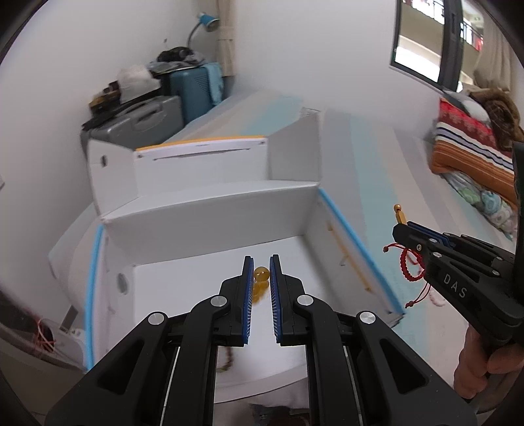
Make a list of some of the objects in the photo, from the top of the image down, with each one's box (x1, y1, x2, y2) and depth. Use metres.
1. white plastic bag: [117, 65, 160, 104]; 0.562 m
2. blue suitcase: [162, 67, 213, 125]; 0.805 m
3. gray suitcase: [81, 96, 184, 157]; 0.677 m

